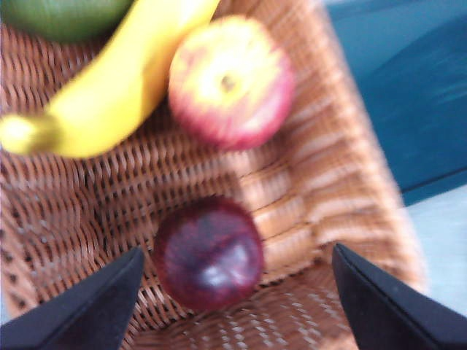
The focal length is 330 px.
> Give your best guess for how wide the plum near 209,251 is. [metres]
It measures about 0.055m.
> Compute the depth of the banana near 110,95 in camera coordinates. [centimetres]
Depth: 16.8cm.
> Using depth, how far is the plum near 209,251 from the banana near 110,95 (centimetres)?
Around 9.3cm.
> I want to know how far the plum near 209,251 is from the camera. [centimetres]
I'd say 15.4cm.
